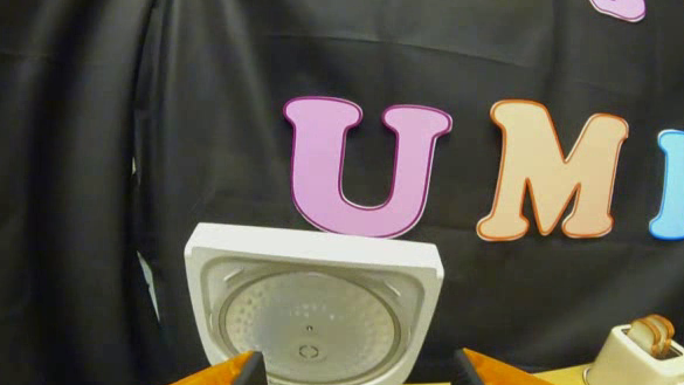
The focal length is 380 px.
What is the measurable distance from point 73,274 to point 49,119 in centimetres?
28.0

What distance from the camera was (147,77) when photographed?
57.5cm

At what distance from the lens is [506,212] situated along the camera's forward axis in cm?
63.8

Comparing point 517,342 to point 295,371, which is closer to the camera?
point 295,371

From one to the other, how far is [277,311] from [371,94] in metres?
0.462

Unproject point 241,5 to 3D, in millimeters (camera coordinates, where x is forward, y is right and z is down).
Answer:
(629, -203, -416)

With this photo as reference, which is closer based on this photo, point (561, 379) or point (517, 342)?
point (561, 379)

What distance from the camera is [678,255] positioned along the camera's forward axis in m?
0.592

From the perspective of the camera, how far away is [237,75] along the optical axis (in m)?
0.644

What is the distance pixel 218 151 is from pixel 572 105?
67.1 cm

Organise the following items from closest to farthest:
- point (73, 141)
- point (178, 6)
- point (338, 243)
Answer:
point (338, 243) < point (73, 141) < point (178, 6)

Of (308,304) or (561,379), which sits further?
(561,379)

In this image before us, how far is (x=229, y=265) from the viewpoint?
300mm

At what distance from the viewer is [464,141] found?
24.66 inches

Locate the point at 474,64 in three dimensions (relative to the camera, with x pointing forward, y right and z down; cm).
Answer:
(60.2, 23.4, -26.0)

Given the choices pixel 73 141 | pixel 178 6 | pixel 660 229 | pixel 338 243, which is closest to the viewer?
pixel 338 243

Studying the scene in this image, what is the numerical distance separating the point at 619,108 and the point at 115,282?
103.4 cm

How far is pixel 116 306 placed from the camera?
0.548 m

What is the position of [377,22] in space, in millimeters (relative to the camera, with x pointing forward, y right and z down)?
(611, 60, -350)

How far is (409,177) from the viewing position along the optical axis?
652 mm

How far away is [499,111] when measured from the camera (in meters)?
0.596

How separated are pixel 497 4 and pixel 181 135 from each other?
2.113 ft

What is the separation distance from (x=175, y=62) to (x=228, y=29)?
13.2 centimetres
